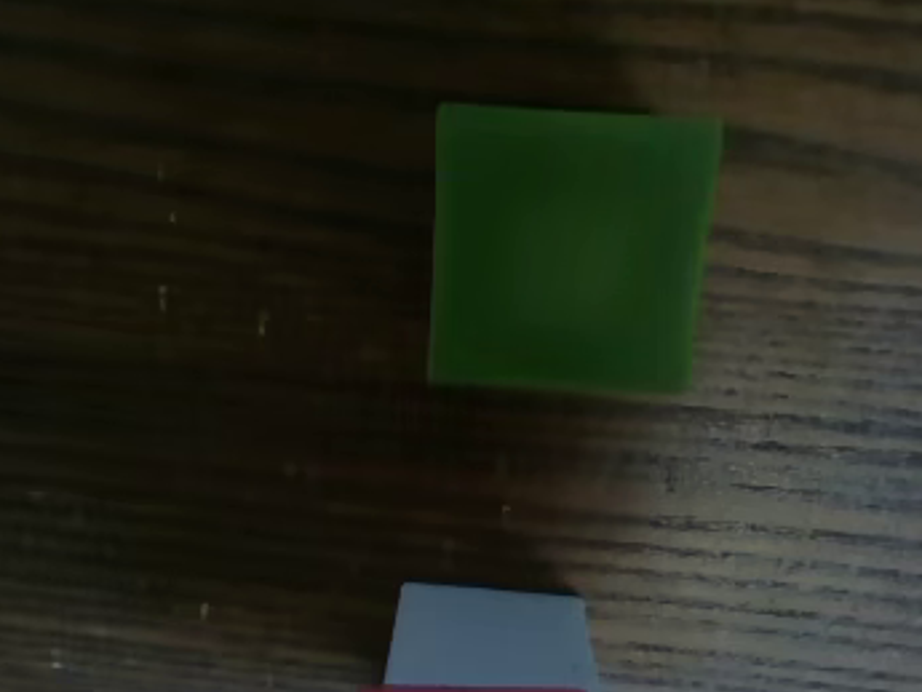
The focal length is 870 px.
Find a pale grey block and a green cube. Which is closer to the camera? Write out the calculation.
Pale grey block: pixel (482, 637), depth ≈ 11.3 cm
Green cube: pixel (575, 191), depth ≈ 8.1 cm
Comparison: 8.1 < 11.3
Closer to the camera: green cube
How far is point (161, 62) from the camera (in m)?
0.101
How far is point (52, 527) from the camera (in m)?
0.121
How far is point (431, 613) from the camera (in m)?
0.117
